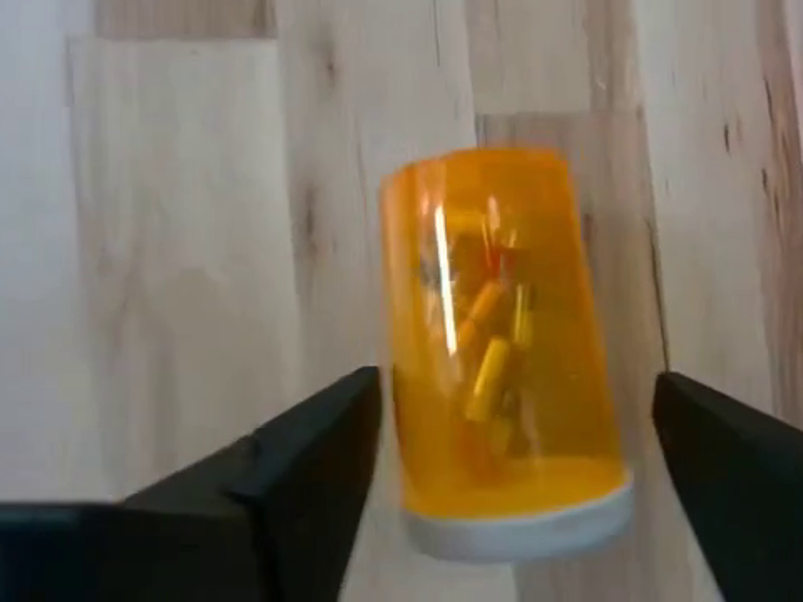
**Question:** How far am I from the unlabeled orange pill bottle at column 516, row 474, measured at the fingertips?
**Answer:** 0.021 m

